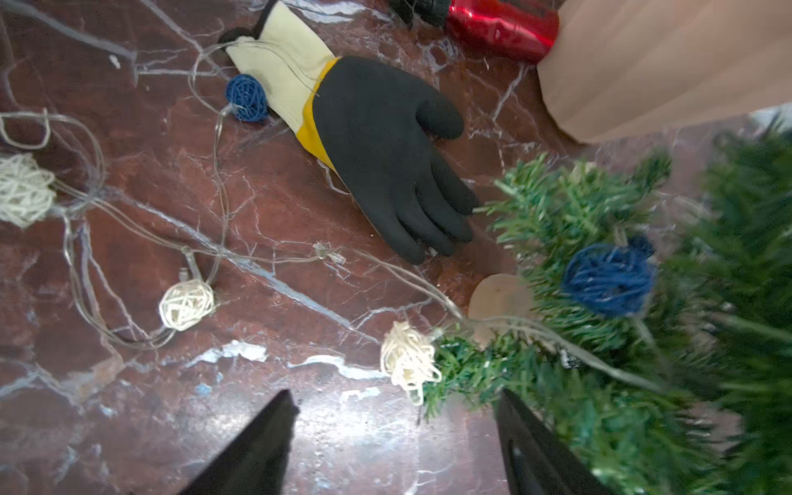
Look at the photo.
(1) Which way should I push the red bottle located at [512, 28] to get it farther from the blue ball located at [246, 95]: left or right, from the camera's view?
Solution: right
(2) Rotate the picture so its right edge becomes the top. Is the red bottle located at [512, 28] now above or below the blue ball located at [246, 95]?
Solution: above
